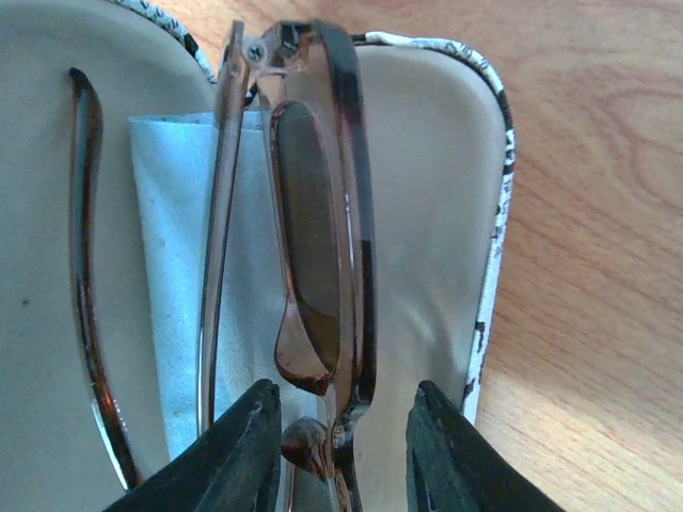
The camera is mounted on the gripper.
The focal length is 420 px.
[request] If you want to line up with the open case at column 438, row 160, is it a left or a right move?
[reply] My answer: right.
[request] Give the vertical distance between the gripper's pointing direction and the open case at column 438, row 160 in the hand-mounted camera view.
[reply] 0.048 m up relative to the gripper axis.
